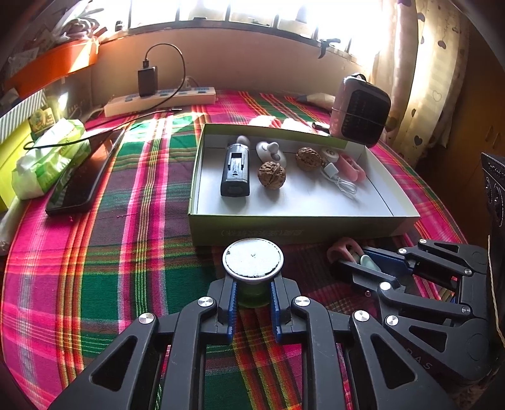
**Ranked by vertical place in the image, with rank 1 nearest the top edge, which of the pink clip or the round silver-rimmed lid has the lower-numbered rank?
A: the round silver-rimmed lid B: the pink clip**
B: the pink clip

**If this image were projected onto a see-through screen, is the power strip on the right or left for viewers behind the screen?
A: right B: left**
A: right

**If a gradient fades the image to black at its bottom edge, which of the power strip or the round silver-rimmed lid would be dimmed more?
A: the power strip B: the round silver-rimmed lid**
B: the round silver-rimmed lid

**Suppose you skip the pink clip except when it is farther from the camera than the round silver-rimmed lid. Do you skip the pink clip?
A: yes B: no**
B: no

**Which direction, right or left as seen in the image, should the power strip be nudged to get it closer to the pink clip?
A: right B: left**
A: right

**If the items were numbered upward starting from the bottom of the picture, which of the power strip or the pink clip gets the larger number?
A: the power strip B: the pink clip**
A: the power strip

